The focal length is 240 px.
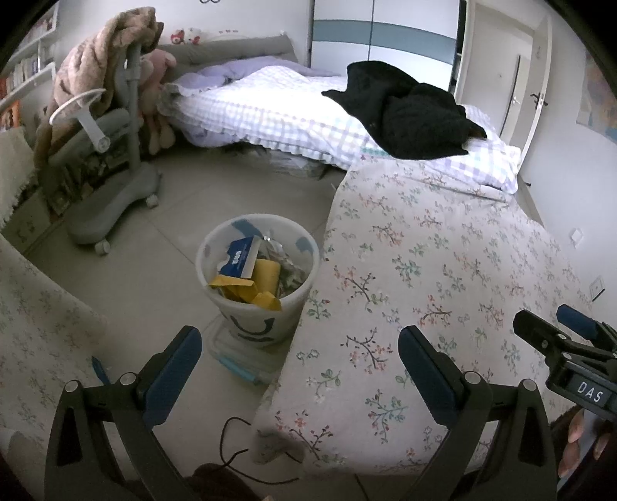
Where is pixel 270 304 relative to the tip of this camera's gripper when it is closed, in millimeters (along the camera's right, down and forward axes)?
(-35, 16, 137)

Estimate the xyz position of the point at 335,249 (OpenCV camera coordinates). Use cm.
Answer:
(4.8, -1.5, 33.8)

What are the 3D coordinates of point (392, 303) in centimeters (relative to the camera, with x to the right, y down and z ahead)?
(11.2, 5.5, 27.6)

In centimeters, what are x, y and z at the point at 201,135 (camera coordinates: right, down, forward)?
(-51.6, -63.9, 102.0)

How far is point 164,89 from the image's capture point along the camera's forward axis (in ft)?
2.921

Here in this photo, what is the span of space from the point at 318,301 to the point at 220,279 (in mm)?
126

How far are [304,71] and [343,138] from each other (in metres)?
1.273

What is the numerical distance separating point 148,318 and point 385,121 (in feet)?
2.813

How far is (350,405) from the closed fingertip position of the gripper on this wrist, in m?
0.136

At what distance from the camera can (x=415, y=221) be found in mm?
391

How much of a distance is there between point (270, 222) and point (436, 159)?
0.417 m

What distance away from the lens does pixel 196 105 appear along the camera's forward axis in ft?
2.920

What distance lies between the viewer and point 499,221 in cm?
41.9

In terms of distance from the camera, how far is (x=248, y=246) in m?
0.344

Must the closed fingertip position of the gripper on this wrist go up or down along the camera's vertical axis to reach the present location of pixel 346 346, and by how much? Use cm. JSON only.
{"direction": "down", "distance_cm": 5.9}

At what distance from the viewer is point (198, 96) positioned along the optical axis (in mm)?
893

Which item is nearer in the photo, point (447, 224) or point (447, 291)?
point (447, 291)

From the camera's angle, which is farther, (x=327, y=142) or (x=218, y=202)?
(x=218, y=202)

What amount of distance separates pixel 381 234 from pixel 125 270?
2.665 feet

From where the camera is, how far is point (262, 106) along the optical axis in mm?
728

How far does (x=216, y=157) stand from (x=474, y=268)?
1.335 m

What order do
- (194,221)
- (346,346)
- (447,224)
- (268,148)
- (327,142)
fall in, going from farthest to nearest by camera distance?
(268,148), (194,221), (327,142), (447,224), (346,346)

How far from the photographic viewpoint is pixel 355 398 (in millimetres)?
202

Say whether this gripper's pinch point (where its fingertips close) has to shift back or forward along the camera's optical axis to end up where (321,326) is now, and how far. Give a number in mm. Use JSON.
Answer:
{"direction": "forward", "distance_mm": 128}

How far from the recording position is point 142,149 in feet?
3.862

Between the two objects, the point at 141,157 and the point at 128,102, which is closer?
the point at 128,102

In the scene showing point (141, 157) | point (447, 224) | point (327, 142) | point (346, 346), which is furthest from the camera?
point (141, 157)
